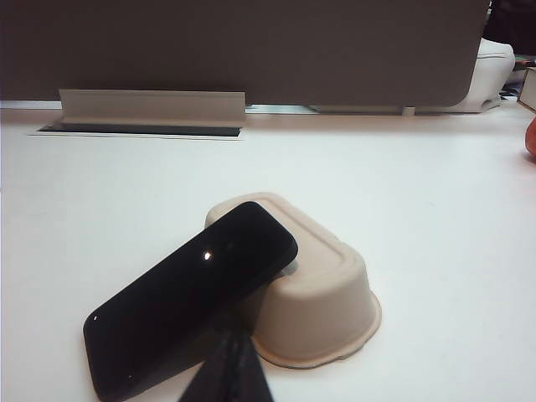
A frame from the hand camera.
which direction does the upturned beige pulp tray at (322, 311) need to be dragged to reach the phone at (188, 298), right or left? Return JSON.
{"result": "left"}

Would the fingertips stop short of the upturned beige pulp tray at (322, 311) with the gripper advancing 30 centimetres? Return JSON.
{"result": false}

